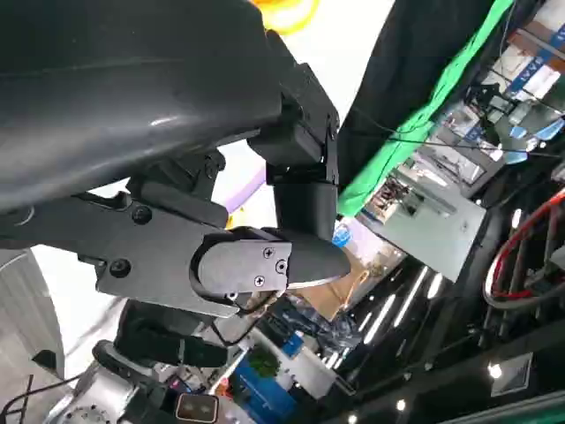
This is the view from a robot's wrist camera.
Quick one: depth of the spot at pixel (508, 37)? Tell me briefly.
Answer:
Roughly 93 centimeters.
Quick one: depth of the spot at pixel (342, 291)? Tell me briefly.
Answer:
Roughly 140 centimeters.
Quick one: depth of the spot at pixel (505, 292)? Tell me briefly.
Answer:
Roughly 324 centimeters.
Quick one: depth of the spot at pixel (526, 389)? Tell me briefly.
Answer:
Roughly 218 centimeters.
Quick one: depth of the spot at pixel (481, 90)? Tell me briefly.
Answer:
Roughly 110 centimeters.
Quick one: depth of the spot at pixel (432, 105)? Tell me briefly.
Answer:
Roughly 87 centimeters.
Estimate the camera's range to the spot at pixel (460, 404). Tell me briefly.
Answer:
That's 281 centimeters.
